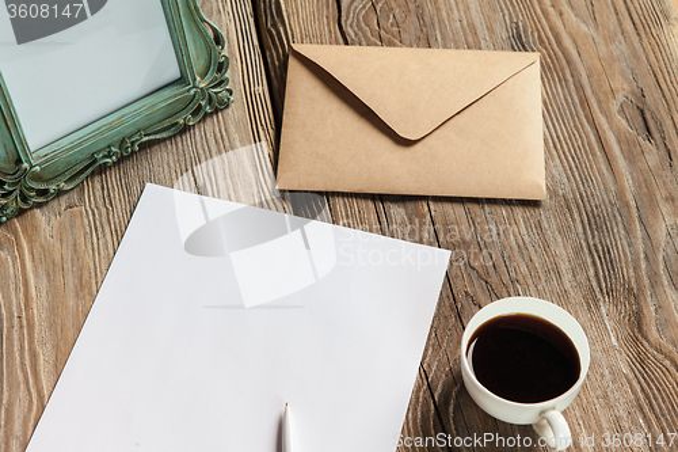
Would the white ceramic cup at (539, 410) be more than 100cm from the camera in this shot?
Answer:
no
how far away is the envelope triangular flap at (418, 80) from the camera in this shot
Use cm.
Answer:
Relative to the camera, the envelope triangular flap at (418, 80) sits at a depth of 56.7cm.
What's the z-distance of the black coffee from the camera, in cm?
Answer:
Relative to the camera, the black coffee sits at a depth of 46.6cm.
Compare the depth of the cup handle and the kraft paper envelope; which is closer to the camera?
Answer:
Of the cup handle and the kraft paper envelope, the lower depth value goes to the cup handle.
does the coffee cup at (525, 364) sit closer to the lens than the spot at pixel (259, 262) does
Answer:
yes
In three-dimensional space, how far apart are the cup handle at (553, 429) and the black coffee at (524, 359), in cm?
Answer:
From the cup handle at (553, 429) to the black coffee at (524, 359) it is 4.7cm.
